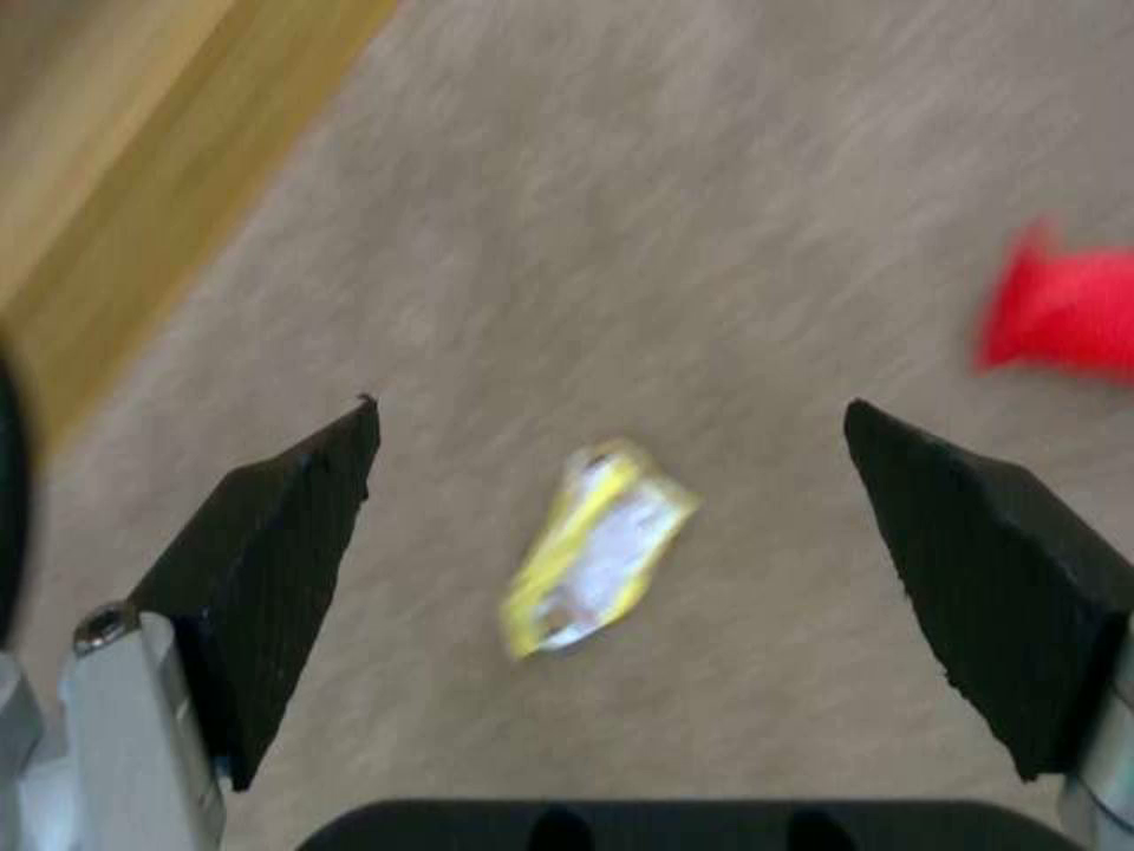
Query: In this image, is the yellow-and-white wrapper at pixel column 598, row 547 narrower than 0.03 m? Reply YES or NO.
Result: NO
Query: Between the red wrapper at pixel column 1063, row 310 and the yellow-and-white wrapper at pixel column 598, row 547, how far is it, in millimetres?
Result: approx 236 mm
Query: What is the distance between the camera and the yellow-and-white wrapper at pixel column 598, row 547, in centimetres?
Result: Estimated at 31.4 cm.
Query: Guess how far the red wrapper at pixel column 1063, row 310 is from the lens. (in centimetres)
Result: The camera is 26.3 cm from the red wrapper at pixel column 1063, row 310.
